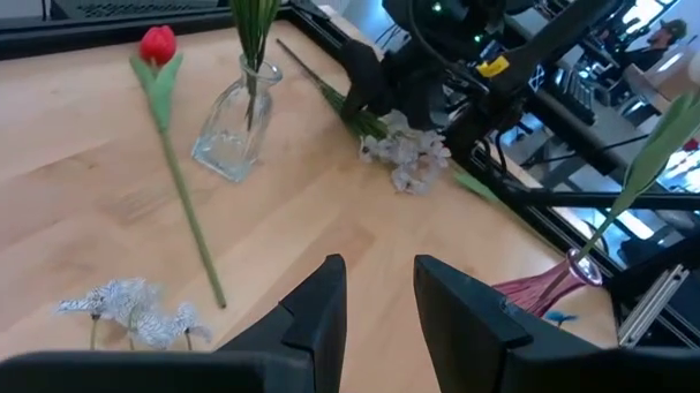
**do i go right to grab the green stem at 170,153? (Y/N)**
N.

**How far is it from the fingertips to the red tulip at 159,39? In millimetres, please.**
413 millimetres.

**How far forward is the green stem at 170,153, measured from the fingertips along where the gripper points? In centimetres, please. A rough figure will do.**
25 centimetres.

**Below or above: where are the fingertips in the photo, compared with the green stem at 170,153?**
Below.

